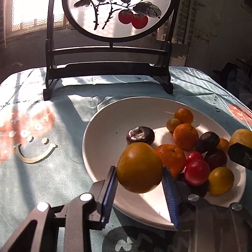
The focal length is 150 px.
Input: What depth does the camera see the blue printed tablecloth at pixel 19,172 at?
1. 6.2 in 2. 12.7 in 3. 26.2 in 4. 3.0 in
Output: 1.
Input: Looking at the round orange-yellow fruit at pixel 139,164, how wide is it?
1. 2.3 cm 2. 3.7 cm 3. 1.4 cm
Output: 2.
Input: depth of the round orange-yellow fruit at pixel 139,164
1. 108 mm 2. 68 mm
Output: 1.
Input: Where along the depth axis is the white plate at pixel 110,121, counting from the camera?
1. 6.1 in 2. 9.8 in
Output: 2.
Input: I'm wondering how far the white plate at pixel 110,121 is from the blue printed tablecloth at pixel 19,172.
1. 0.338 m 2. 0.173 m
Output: 2.
